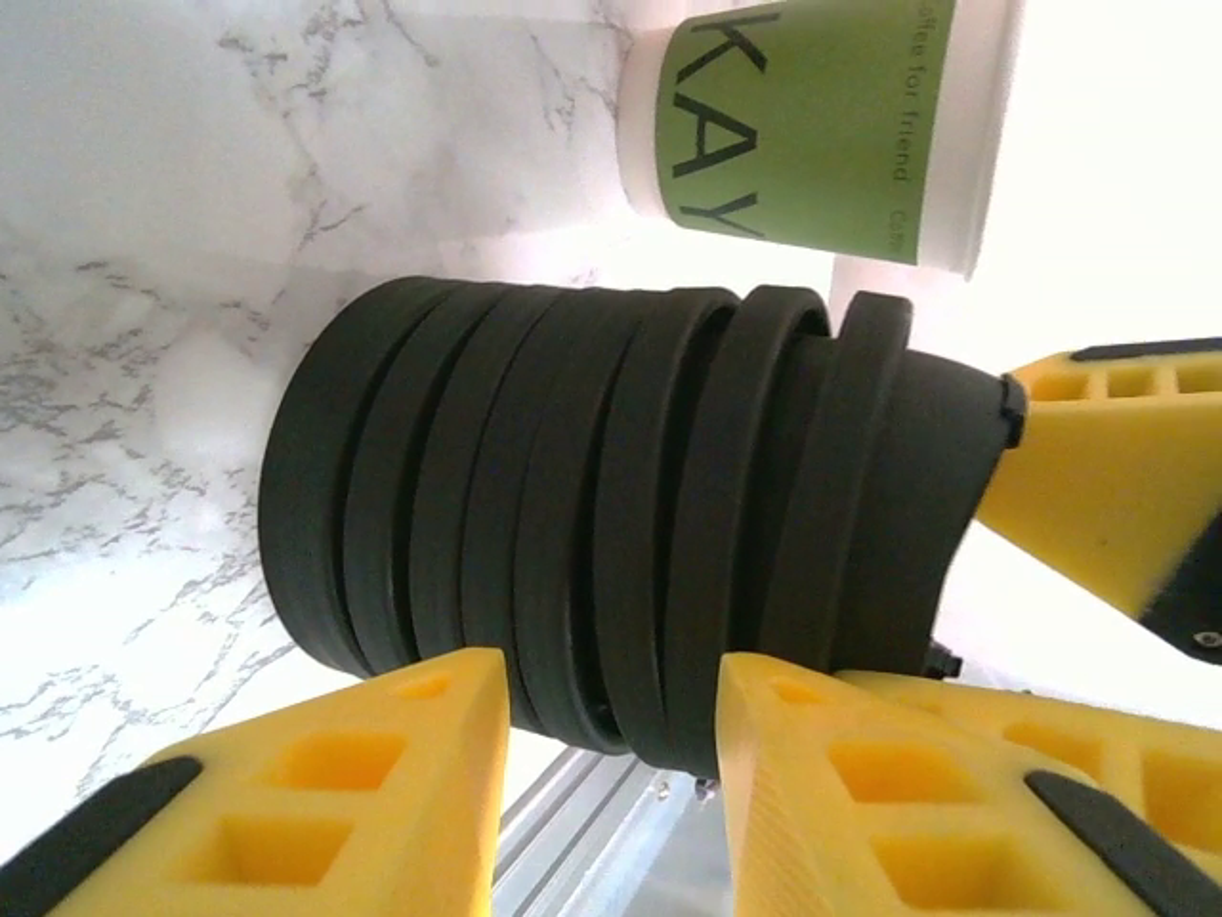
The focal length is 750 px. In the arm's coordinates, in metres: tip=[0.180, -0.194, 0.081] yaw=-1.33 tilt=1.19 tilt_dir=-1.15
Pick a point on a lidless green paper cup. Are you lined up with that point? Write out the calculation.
Lidless green paper cup: at (833, 125)
Going straight down, the gripper lands at: (203, 572)
Offset right in the picture ≈ 0.153 m
Offset up in the picture ≈ 0.076 m
Picture right, in the arm's axes = (cos(yaw), sin(yaw)) = (cos(-1.33), sin(-1.33)) = (0.238, -0.971)
Picture up, in the arm's axes = (-sin(yaw), cos(yaw)) = (0.971, 0.238)
Move = offset right × picture right + offset up × picture up = 0.153 × (0.238, -0.971) + 0.076 × (0.971, 0.238) = (0.110, -0.130) m
Goal = tip + move = (0.180, -0.194) + (0.110, -0.130) = (0.290, -0.324) m
Distance to move = √(0.110² + (-0.130)²) = 0.170 m
Lined up (within 0.02 m)? 0.170 ≥ 0.02, so no
